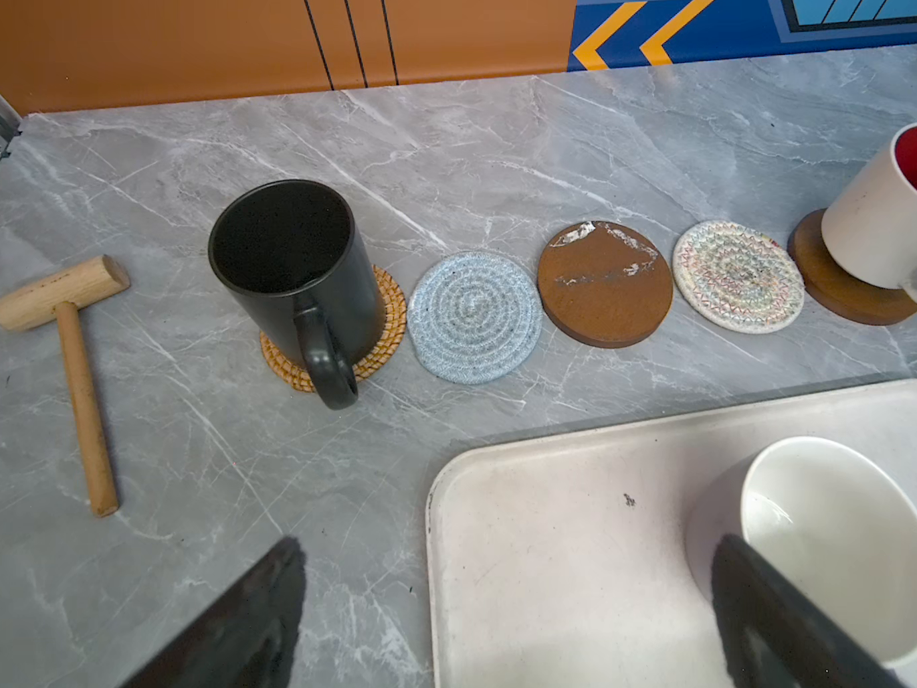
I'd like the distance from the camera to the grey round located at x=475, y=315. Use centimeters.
It's 34.8 centimeters away.
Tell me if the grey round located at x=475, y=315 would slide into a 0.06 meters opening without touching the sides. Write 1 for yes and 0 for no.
0
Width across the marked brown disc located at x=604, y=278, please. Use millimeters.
I'd estimate 108 millimeters.
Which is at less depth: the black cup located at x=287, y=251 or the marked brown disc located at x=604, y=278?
the black cup
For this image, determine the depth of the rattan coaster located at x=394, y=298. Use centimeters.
35.4 centimeters.
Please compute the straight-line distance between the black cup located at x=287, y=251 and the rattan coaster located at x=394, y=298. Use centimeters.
Approximately 8.1 centimeters.
